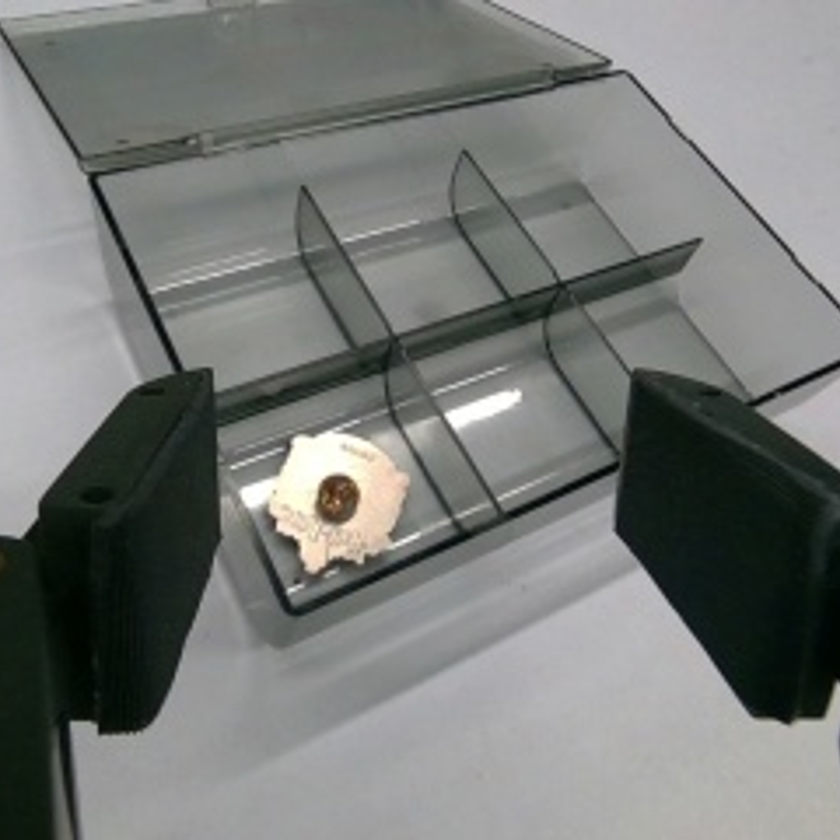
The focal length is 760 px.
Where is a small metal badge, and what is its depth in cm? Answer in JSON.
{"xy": [337, 495], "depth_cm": 19.7}
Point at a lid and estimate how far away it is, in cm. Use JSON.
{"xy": [190, 78], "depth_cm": 25.5}
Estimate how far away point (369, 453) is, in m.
0.210
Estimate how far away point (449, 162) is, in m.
0.266
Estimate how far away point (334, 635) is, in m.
0.188
